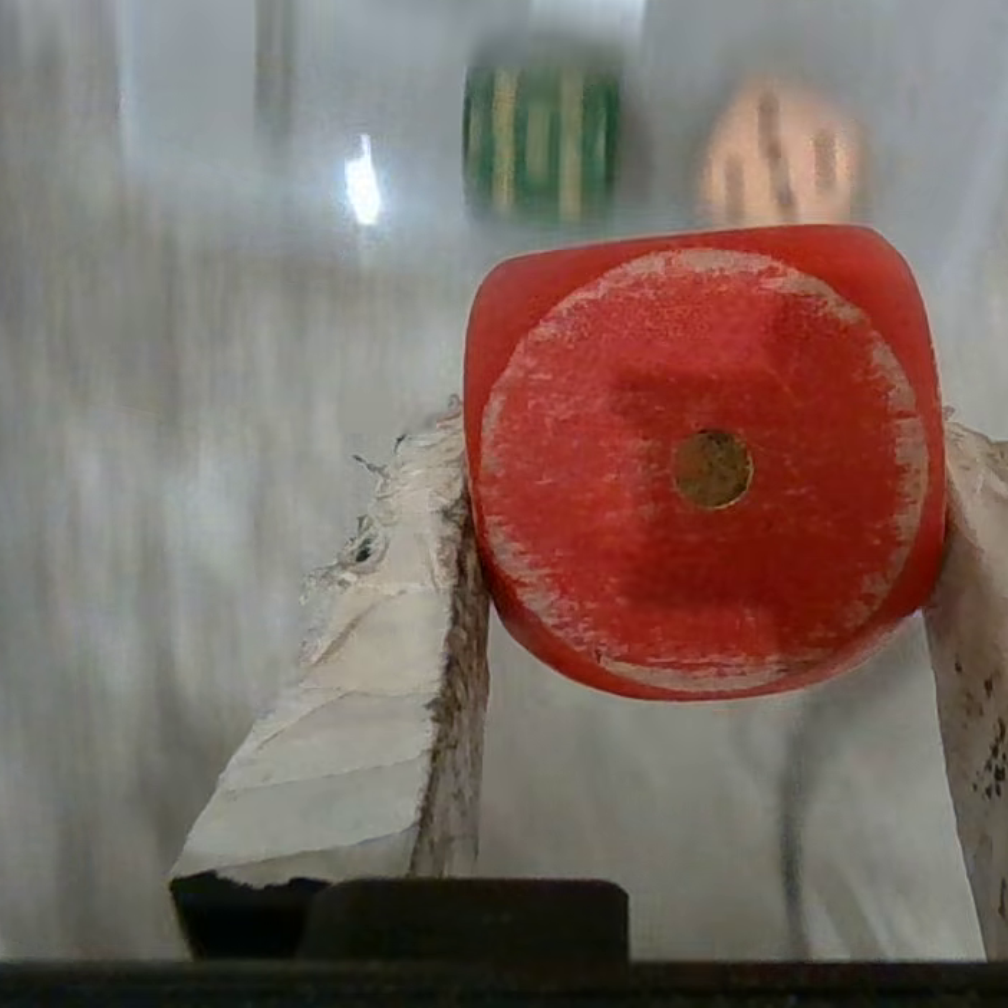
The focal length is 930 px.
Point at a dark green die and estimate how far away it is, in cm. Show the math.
Pixel: (540, 122)
Opposite edges: (463, 137), (615, 146)
Apparent span = sqrt((615 - 463)**2 + (146 - 137)**2) = 152 px
Actual span ~ 5.2 cm
Distance from the camera = focal length * actual span / apparent span = 930 * 5.2 / 152 = 31.8 cm
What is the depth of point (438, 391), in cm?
40.9
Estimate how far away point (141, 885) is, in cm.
54.1
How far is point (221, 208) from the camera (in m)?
0.38
